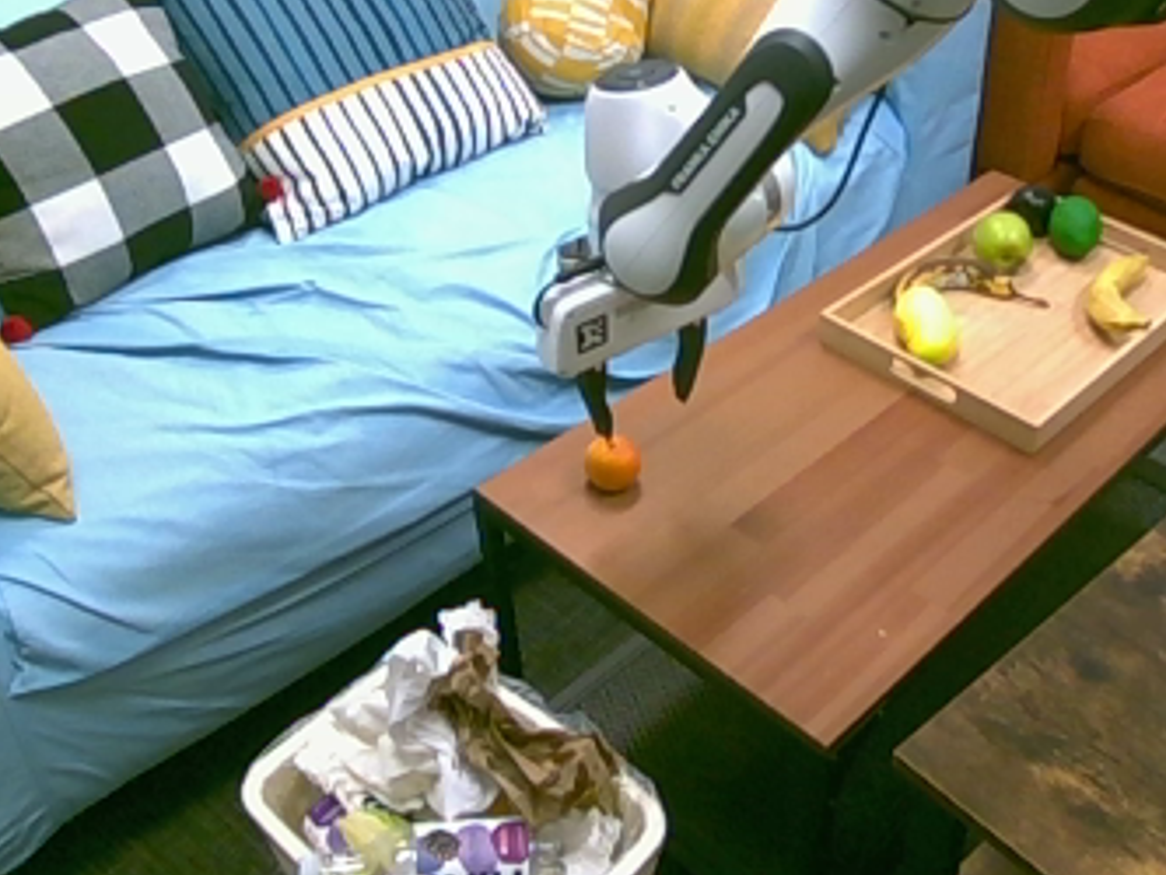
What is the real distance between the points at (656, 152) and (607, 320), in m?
0.168
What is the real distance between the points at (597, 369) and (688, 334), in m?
0.100
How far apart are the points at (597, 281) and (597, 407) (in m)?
0.133
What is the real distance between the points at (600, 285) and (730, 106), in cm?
28.1
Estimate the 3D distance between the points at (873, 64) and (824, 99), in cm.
4.0
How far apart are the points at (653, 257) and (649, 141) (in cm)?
12.6
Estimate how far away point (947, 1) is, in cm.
89.7
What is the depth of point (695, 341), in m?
1.290
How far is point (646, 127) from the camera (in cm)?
109.3
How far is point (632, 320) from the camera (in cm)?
121.4
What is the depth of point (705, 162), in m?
0.974
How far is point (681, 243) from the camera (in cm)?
100.8
